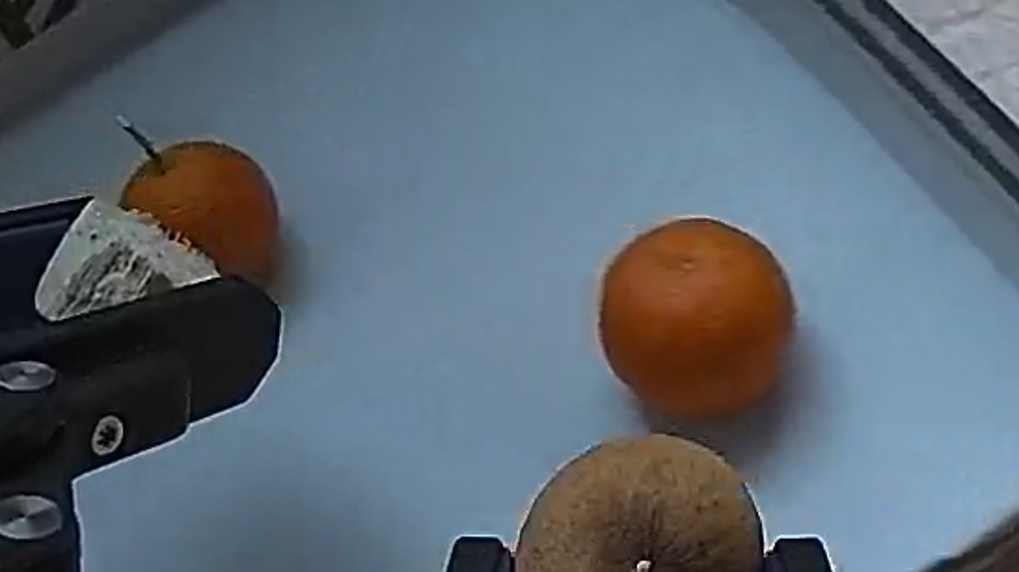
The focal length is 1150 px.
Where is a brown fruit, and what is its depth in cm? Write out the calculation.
Position in the image: (641, 539)
Endpoints: (516, 567), (759, 567)
Span in pixels = 759 - 516 = 243 px
Real span ≈ 2.5 cm
Distance = focal length * real span / span in pixels = 1150 * 2.5 / 243 = 11.8 cm
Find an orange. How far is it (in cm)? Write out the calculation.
Position in the image: (693, 312)
Endpoints: (598, 318), (794, 318)
Span in pixels = 794 - 598 = 196 px
Real span ≈ 3.1 cm
Distance = focal length * real span / span in pixels = 1150 * 3.1 / 196 = 18.2 cm
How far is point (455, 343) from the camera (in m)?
0.211
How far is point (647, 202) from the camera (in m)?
0.220
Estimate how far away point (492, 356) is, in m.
0.208
